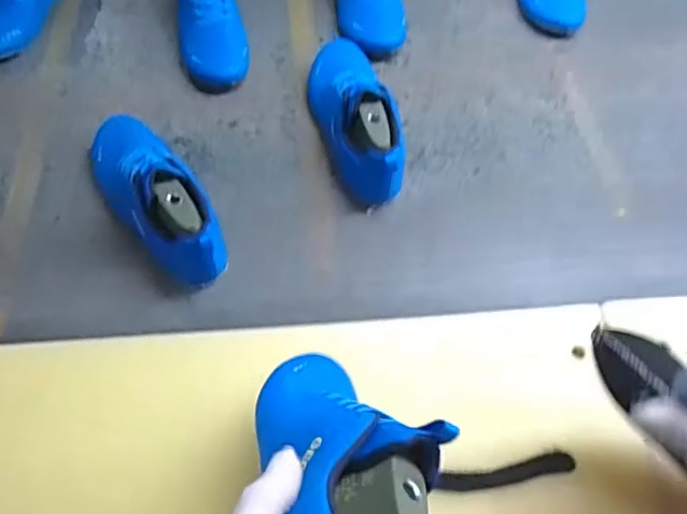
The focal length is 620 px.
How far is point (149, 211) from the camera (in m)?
0.65
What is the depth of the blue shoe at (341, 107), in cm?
75.9
